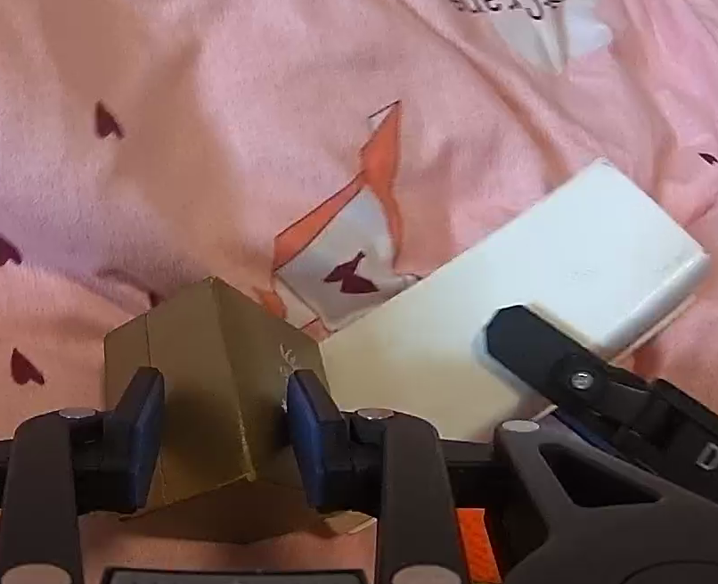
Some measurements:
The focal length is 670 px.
Could you estimate how far point column 549, row 331 is from the camera?
a: 12.4 in
b: 7.6 in
-> b
Measure the straight-line distance from point column 642, row 4 to point column 477, row 23.
a: 94.4 in
b: 9.1 in
c: 19.8 in
d: 43.3 in
-> b
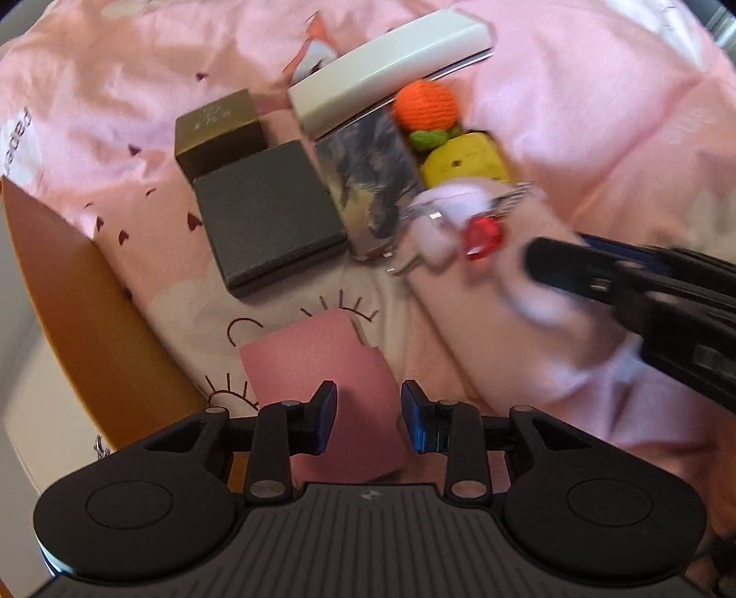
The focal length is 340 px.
Could you estimate how far point column 358, row 177 is from the camera?
a: 4.5 in
b: 8.1 in
-> b
Measure the straight-line distance from point column 229, row 391 to point column 201, row 116.
a: 3.7 in
b: 7.3 in
-> b
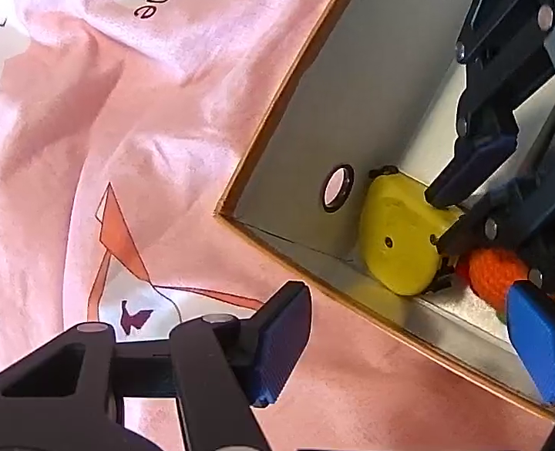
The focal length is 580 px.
Could you estimate how far point column 395, row 203 is from the camera?
a: 34.8 in
b: 10.2 in
c: 64.5 in
d: 18.8 in
-> b
Measure the straight-line distance from point column 220, row 439 to point column 476, row 111.
a: 6.2 in
b: 21.6 in
c: 11.5 in
d: 3.3 in
-> a
